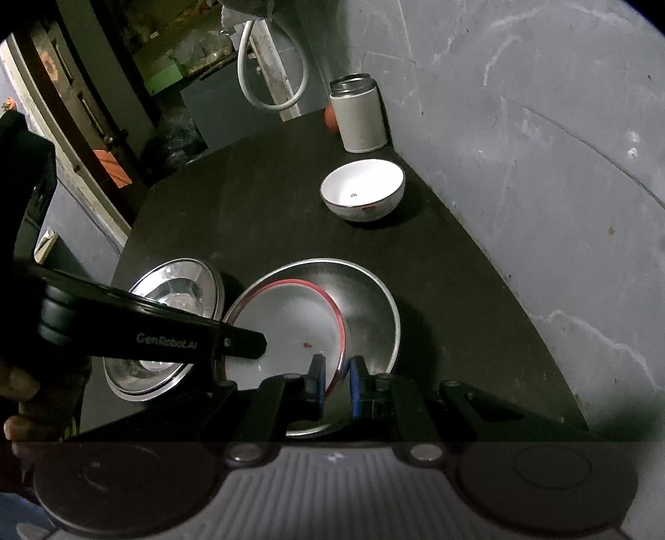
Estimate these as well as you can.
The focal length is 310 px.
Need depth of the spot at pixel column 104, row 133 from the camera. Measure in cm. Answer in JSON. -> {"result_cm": 106.4}
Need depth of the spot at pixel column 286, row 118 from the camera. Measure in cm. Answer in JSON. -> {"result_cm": 79.8}
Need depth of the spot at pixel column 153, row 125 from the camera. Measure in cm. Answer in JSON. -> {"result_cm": 157.9}
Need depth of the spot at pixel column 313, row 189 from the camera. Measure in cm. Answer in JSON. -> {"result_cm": 36.9}
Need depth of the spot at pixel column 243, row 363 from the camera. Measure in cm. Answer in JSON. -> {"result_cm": 17.5}
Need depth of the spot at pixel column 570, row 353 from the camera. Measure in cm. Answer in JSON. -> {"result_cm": 15.2}
